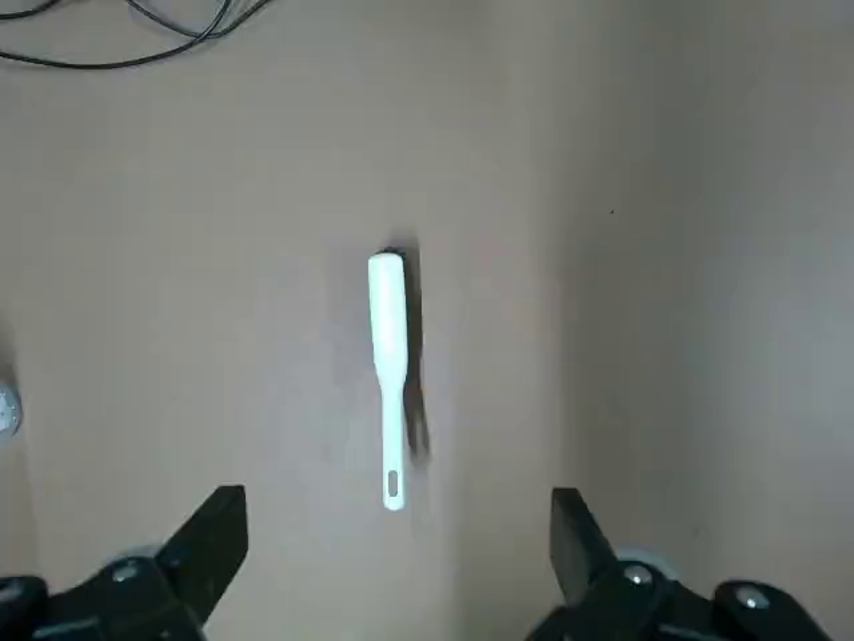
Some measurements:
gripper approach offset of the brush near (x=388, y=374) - 40.7cm
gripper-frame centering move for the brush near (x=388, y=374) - 4.3cm left / 5.2cm down
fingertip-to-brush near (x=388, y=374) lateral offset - 4.3cm left
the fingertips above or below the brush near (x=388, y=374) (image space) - below
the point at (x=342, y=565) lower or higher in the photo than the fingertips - lower
